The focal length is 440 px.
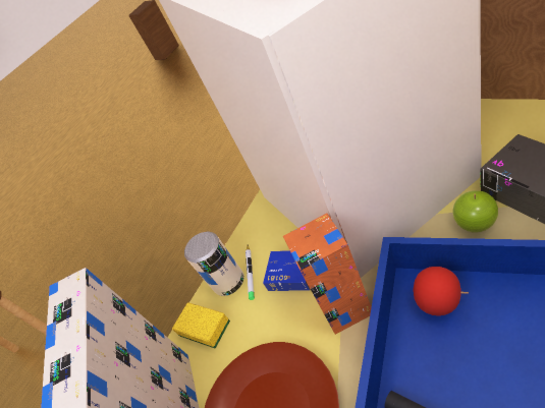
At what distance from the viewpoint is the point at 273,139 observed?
0.634 meters

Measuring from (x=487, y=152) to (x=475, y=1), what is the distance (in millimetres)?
349

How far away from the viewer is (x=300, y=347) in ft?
2.266

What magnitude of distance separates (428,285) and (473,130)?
0.280 meters

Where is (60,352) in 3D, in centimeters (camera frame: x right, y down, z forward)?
(-23.6, 16.6, 49.8)

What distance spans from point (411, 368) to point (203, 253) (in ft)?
1.235

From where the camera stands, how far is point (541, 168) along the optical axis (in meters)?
0.696

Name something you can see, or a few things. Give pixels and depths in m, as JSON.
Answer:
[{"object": "box", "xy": [329, 272], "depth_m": 0.593}, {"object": "plate", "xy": [271, 406], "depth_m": 0.655}]

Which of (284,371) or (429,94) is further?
(284,371)

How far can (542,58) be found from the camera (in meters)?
0.824

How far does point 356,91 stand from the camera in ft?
1.773

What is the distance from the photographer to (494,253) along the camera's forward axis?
63.7 centimetres

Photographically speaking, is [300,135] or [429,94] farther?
[429,94]

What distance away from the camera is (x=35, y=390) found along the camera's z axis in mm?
1676

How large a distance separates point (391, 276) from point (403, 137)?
0.737 feet

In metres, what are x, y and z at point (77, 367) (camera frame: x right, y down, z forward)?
(-0.207, 0.175, 0.474)

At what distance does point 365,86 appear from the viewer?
545 millimetres

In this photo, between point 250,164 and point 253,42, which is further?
point 250,164
